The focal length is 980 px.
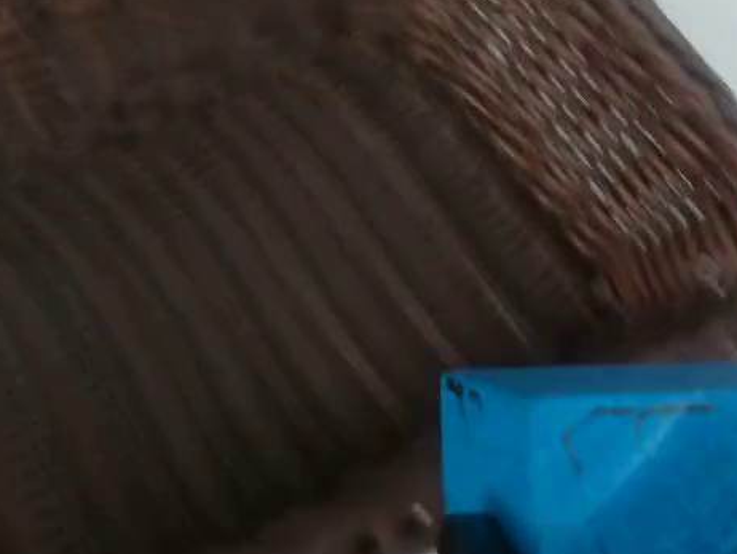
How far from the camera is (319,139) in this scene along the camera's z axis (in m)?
0.31

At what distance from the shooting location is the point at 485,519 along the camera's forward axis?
11.2cm

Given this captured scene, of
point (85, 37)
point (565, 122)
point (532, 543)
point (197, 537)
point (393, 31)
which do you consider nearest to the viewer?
point (532, 543)

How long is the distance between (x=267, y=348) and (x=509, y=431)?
181 millimetres

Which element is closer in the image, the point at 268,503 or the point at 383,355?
the point at 268,503

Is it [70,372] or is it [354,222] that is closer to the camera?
[70,372]

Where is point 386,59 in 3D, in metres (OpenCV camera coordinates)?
(0.006, -0.072, 0.327)

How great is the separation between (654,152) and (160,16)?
0.15 m

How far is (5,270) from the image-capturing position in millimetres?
283

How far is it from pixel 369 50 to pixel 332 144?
0.04m

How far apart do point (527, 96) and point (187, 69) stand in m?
0.10

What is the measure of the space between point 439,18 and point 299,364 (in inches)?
4.75

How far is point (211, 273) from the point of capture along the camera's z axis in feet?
0.95

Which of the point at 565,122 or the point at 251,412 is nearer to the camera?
the point at 251,412

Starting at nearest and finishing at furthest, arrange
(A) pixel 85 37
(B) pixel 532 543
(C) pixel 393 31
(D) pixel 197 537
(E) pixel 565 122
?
(B) pixel 532 543 < (D) pixel 197 537 < (A) pixel 85 37 < (E) pixel 565 122 < (C) pixel 393 31

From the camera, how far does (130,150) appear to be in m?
0.30

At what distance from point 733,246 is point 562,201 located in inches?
2.22

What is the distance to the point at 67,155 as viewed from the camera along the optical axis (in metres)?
0.30

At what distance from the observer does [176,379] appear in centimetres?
27.5

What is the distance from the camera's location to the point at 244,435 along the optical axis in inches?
10.68

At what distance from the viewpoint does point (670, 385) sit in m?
0.11

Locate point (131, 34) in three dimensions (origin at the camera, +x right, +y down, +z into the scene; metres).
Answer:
(-0.069, -0.071, 0.287)

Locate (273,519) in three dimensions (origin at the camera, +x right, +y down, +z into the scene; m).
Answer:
(-0.026, 0.066, 0.263)
